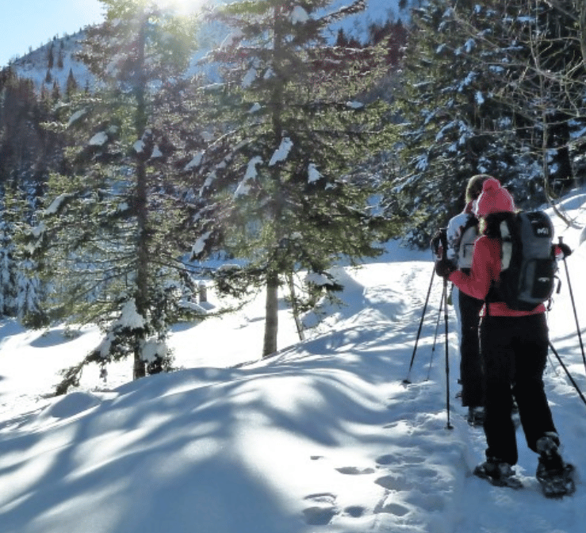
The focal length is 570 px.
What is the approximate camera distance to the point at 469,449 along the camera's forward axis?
16.8ft

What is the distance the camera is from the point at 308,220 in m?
14.2

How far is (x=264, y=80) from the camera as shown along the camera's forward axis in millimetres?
14241

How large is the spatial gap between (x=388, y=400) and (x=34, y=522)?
13.1 feet

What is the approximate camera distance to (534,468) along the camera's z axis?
15.6 ft

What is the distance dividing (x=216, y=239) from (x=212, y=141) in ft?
8.87

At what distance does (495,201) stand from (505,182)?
2333 centimetres

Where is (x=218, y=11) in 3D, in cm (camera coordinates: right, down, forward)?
(-190, -655, 1483)

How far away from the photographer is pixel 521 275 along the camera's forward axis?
167 inches

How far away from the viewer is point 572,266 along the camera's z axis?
15551mm

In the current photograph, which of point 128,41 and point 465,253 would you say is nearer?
point 465,253

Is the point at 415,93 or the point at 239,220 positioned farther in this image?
the point at 415,93

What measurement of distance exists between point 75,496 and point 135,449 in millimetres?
746

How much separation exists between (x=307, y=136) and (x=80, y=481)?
11766 mm

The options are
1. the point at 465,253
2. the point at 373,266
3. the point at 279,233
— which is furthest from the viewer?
the point at 373,266

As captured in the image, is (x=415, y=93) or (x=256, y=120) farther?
(x=415, y=93)

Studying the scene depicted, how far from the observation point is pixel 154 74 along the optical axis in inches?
587

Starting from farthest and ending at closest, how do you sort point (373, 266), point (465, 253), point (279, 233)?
point (373, 266), point (279, 233), point (465, 253)

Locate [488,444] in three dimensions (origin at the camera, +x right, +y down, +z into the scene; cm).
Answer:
(163, 148, 472)

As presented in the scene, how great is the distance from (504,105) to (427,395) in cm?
2272

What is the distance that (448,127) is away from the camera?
996 inches

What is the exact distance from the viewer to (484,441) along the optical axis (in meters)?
5.37

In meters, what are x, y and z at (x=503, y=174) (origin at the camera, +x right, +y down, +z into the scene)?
(9.48, -4.16, 25.41)
